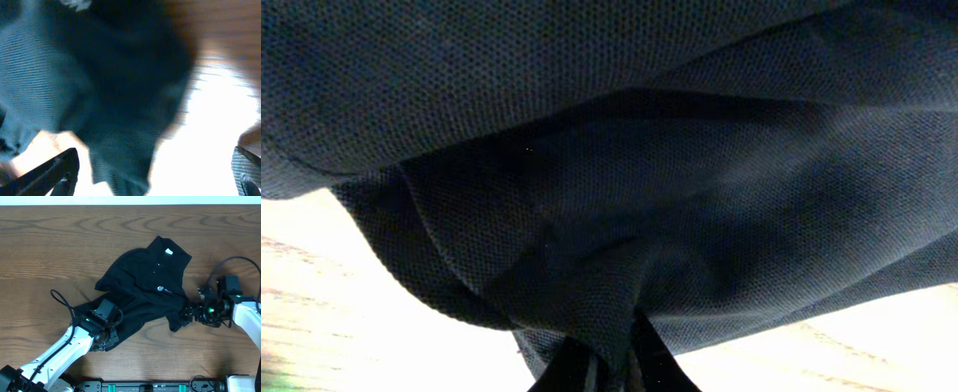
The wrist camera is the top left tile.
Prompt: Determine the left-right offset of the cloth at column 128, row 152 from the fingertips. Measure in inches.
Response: Left by 0.4 in.

